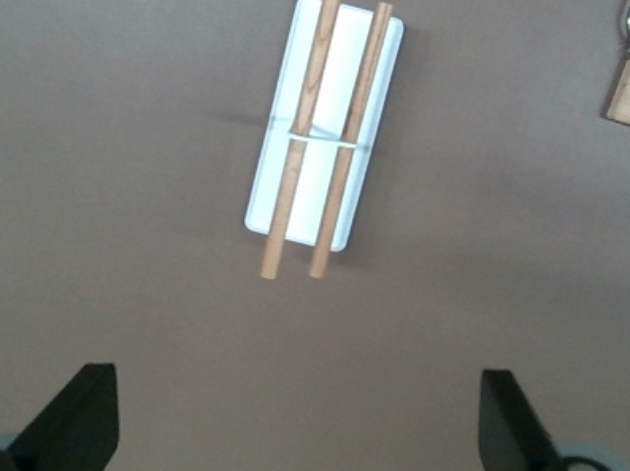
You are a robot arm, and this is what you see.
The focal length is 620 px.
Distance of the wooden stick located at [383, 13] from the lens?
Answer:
approx. 500 millimetres
